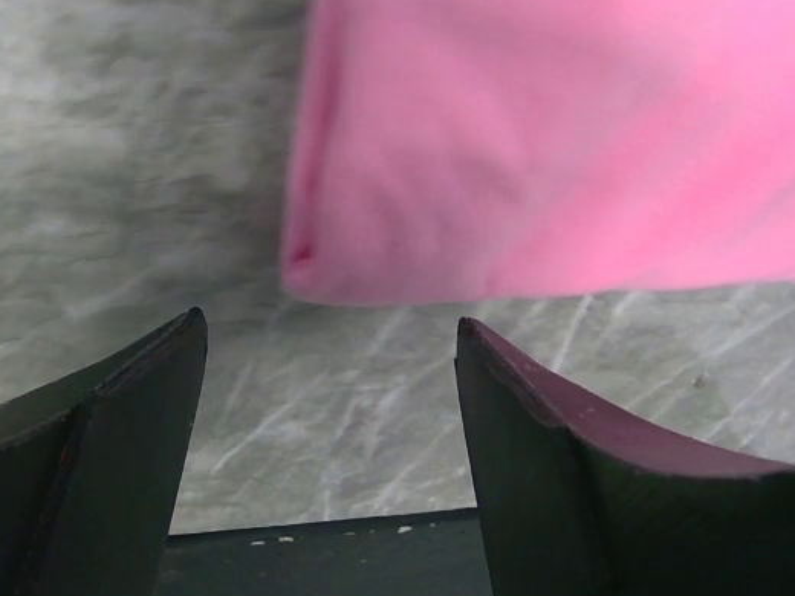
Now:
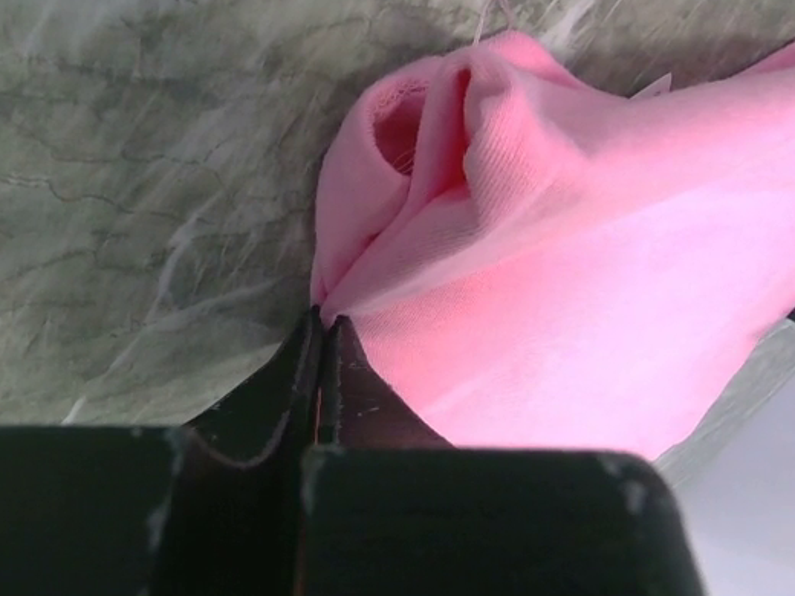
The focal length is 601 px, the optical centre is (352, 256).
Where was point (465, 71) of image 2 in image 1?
moved
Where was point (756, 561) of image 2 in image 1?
out of view
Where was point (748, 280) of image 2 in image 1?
out of view
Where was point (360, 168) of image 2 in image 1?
moved
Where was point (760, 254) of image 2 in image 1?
out of view
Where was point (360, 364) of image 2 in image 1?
on the gripper
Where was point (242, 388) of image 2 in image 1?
on the gripper
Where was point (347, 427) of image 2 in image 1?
on the gripper
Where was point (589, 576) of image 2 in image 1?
on the gripper
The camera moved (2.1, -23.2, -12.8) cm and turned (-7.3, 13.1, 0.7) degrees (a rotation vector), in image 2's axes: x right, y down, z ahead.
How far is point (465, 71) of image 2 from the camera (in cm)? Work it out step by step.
Same point in image 1: it moved, so can't triangulate
Depth by eye ≈ 10.9 cm
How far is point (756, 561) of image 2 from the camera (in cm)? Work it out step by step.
Same point in image 1: out of view, so can't triangulate
Depth by eye ≈ 67.4 cm
